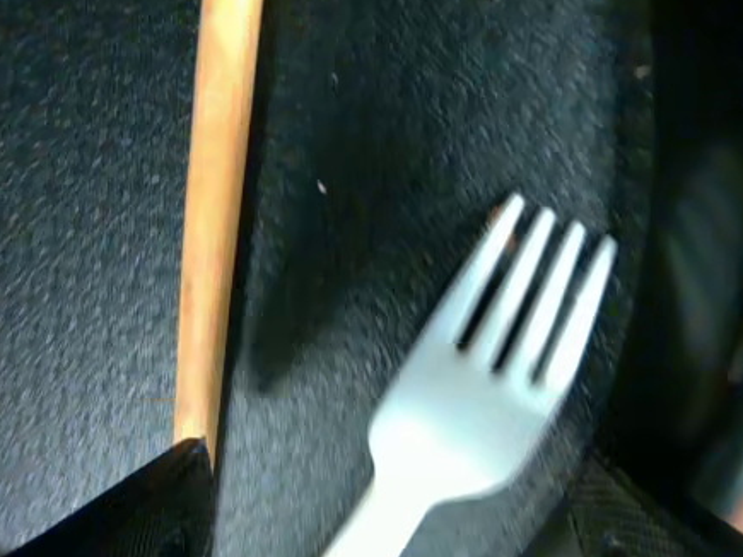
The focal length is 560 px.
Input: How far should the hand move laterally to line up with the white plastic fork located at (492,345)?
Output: 1.6 cm right
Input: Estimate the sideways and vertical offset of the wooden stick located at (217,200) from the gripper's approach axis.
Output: 2.7 cm left and 4.5 cm up
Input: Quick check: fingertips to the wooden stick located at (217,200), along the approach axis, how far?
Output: approx. 1.0 cm
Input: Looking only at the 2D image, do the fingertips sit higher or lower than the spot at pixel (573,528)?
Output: higher
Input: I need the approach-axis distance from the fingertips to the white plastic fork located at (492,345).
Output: approx. 0.5 cm
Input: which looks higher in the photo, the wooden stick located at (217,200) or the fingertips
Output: the wooden stick located at (217,200)
